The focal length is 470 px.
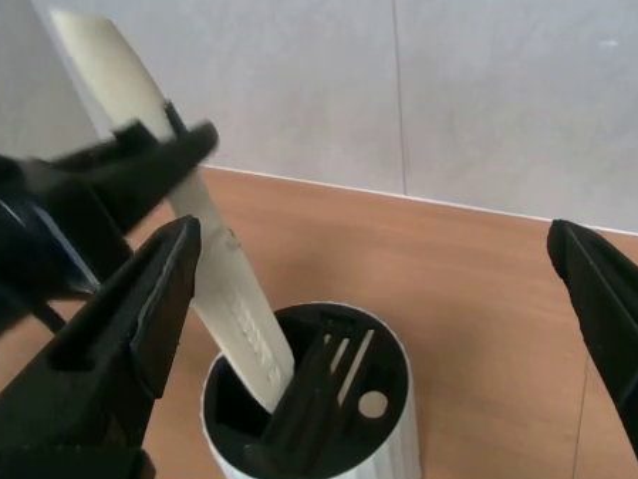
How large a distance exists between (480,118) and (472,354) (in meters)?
0.330

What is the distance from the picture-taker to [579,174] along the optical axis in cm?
62.6

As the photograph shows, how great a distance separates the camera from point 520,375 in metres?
0.530

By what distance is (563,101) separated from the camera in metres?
0.579

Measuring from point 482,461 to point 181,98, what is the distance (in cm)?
81.0

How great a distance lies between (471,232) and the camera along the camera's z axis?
728 millimetres

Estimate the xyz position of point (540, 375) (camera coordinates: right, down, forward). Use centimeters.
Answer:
(26.1, 16.1, 52.6)

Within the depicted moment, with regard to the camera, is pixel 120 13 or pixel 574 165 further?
pixel 120 13

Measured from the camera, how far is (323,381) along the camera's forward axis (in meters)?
0.322

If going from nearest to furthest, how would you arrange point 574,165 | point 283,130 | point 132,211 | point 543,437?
point 132,211
point 543,437
point 574,165
point 283,130

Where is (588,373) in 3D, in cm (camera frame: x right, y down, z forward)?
(31.5, 15.6, 51.7)

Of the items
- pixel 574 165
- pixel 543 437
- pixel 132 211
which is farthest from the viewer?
pixel 574 165

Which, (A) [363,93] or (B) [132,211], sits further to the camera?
(A) [363,93]

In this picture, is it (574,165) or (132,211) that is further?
(574,165)

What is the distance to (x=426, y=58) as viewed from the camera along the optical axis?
25.02 inches

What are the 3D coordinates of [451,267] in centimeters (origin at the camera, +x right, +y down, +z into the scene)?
(20.1, 4.3, 69.1)

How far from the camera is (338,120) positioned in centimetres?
77.2

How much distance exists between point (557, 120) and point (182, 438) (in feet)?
2.022

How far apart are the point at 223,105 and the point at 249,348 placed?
683 millimetres

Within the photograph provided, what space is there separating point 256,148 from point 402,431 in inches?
27.53

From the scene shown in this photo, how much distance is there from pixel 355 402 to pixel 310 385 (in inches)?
1.32

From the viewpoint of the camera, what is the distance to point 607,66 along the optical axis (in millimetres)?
532

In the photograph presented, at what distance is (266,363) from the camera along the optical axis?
0.305 m
